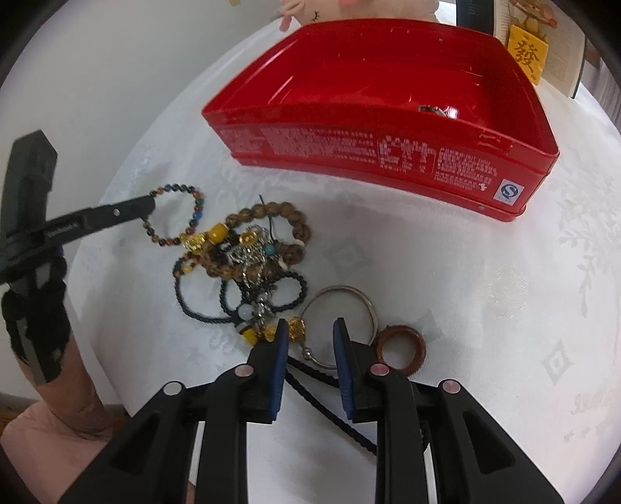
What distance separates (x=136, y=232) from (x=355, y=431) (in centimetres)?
30.1

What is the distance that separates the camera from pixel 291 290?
0.149 meters

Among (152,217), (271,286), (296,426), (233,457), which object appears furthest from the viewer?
(152,217)

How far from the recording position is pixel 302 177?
0.178m

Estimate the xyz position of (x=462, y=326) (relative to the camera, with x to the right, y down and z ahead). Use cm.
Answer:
(8.5, 3.5, 11.1)

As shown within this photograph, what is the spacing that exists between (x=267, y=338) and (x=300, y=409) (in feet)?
0.159

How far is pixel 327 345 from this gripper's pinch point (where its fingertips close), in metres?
0.014

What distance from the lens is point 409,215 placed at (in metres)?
0.143

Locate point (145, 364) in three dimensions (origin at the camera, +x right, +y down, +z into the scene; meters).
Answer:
(-0.152, 0.093, 0.166)

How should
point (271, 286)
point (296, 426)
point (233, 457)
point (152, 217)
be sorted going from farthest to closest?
point (152, 217) → point (271, 286) → point (296, 426) → point (233, 457)

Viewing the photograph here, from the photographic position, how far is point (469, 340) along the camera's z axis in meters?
0.107

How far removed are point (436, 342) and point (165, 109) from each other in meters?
0.648

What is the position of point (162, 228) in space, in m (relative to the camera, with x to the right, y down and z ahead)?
(-0.157, -0.037, 0.215)

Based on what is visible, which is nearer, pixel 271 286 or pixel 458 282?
pixel 458 282

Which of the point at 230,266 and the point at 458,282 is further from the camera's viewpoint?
the point at 230,266

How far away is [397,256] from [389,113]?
82mm

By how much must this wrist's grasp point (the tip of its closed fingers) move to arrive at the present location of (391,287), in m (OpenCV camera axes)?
(0.045, -0.023, 0.002)

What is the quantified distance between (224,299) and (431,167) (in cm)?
16.0

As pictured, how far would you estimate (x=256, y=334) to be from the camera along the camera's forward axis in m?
0.139

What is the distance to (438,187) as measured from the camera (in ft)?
0.423

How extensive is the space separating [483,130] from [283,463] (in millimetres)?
214

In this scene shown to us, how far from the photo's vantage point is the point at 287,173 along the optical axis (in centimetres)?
18.4

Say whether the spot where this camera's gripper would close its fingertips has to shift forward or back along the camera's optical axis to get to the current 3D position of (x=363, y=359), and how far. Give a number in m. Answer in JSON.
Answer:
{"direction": "back", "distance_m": 0.042}

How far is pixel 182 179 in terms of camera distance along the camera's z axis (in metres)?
0.234

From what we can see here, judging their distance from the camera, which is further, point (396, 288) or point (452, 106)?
point (452, 106)

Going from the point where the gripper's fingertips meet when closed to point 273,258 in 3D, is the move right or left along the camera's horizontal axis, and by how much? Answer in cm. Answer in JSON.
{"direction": "left", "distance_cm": 2.5}

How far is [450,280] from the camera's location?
0.122 metres
